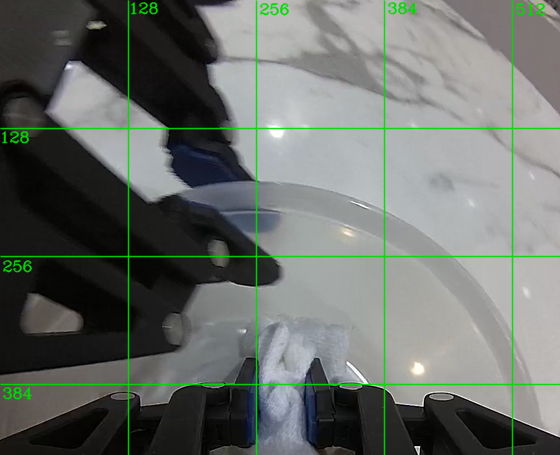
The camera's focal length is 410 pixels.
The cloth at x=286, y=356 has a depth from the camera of 13 cm.
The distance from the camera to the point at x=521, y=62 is 115 cm.
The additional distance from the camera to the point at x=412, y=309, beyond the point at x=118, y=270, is 12 cm.
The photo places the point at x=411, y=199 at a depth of 24 cm.
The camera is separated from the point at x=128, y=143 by 21 cm.
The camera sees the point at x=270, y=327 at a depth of 14 cm.
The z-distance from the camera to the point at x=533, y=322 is 22 cm.
